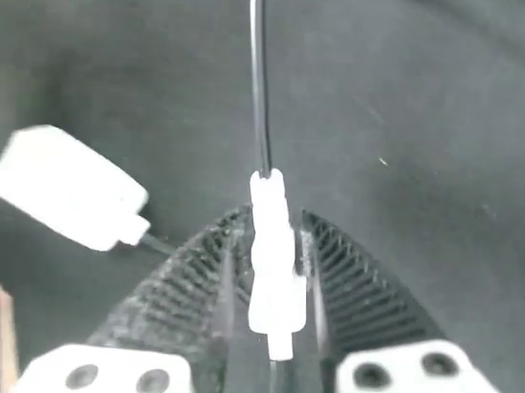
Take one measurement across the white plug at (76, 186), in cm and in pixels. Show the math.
Real size ≈ 3.6 cm
Edge pixels: (51, 227), (97, 154)
Apparent size = √((97 - 51)² + (227 - 154)²) = 86 px
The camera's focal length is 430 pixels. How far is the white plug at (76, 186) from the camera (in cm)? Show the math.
Distance from the camera = focal length × real size / apparent size = 430 × 3.6 / 86 = 18.0 cm
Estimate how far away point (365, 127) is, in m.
0.178
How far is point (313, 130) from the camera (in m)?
0.179
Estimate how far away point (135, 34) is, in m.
0.172
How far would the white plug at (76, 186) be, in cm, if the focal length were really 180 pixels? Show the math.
Distance from the camera = focal length × real size / apparent size = 180 × 3.6 / 86 = 7.5 cm
